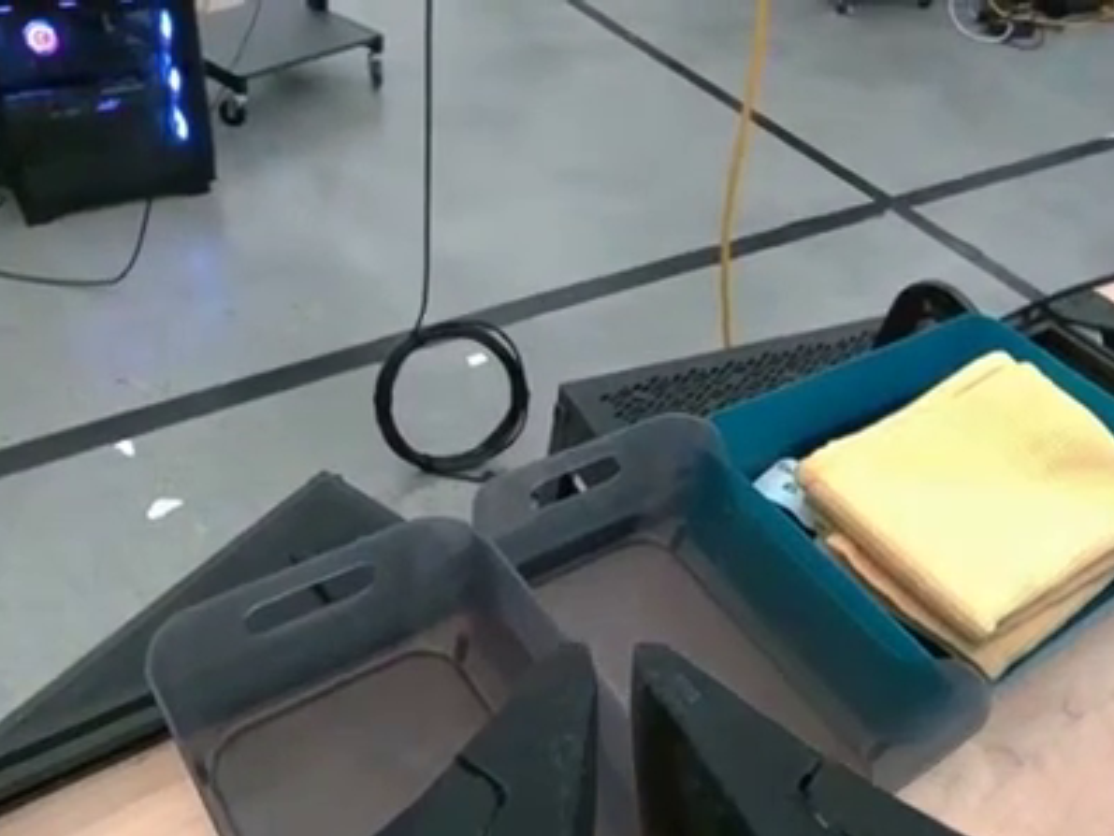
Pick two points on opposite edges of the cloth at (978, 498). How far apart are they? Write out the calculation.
True span ≈ 13.5 cm
Edge pixels: (898, 410), (1078, 609)
Span in the image = √((1078 − 898)² + (609 − 410)²) = 268 px
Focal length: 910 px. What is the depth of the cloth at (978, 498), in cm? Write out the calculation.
Depth = focal length × true span / span in the image = 910 × 13.5 / 268 = 45.8 cm
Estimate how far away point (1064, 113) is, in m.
3.370
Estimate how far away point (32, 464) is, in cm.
158.5
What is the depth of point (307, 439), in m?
1.699
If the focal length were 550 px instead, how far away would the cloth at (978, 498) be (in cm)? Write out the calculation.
Depth = focal length × true span / span in the image = 550 × 13.5 / 268 = 27.7 cm
